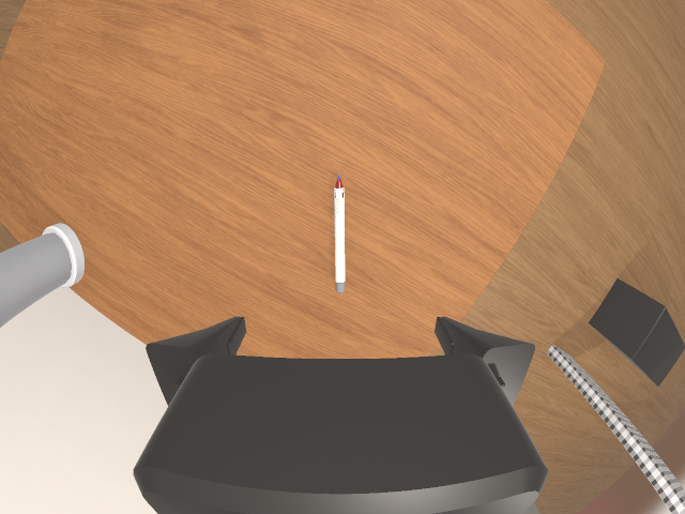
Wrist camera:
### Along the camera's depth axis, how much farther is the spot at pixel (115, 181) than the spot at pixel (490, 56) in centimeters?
around 4.0 cm

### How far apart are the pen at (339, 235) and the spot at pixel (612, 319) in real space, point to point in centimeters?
around 152.8 cm

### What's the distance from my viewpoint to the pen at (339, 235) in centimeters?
around 29.5 cm

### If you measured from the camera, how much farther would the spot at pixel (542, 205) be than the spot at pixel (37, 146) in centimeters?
around 75.7 cm

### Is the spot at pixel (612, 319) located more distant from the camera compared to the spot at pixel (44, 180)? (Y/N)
Y

